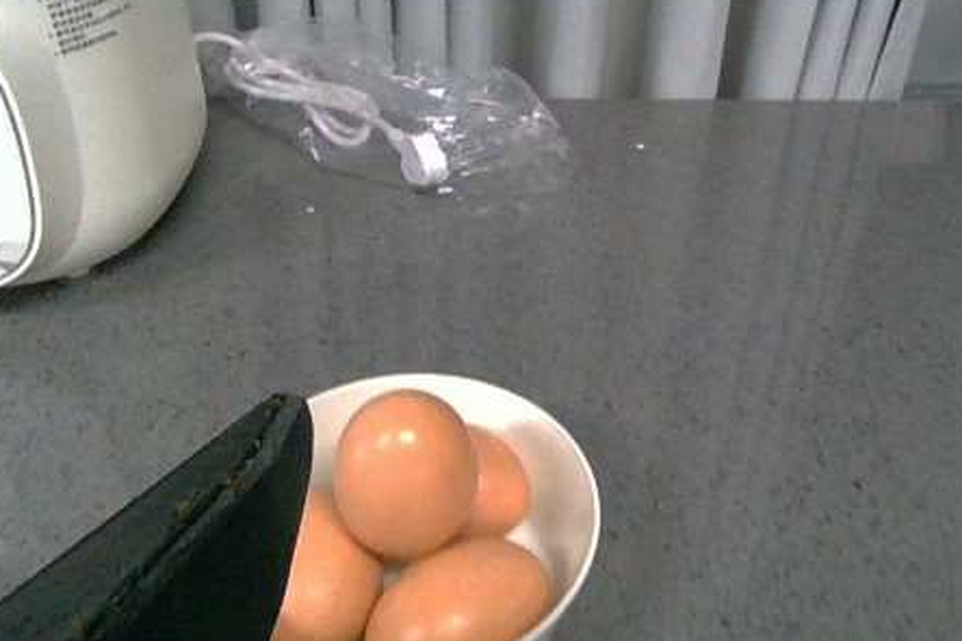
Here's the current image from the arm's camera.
| nearest fingertip candidate the white bowl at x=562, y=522 vs the white appliance | the white bowl |
| the egg at x=475, y=594 fingertip range | 17.0 centimeters |
